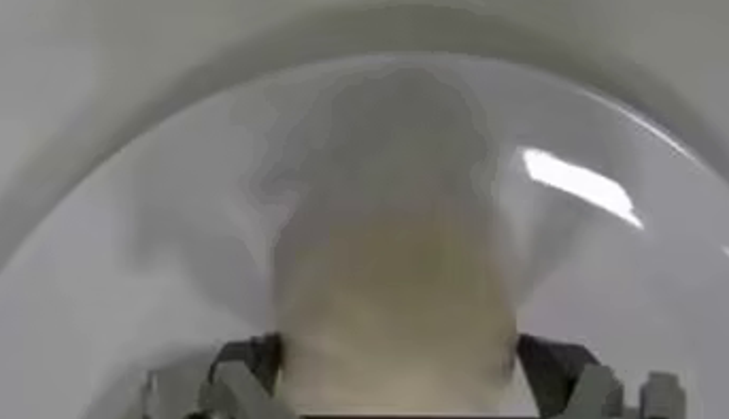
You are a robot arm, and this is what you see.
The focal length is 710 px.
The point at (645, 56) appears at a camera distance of 265 mm.
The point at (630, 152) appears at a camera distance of 246 mm.
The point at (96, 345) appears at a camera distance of 225 mm.
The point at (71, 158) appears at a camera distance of 234 mm.
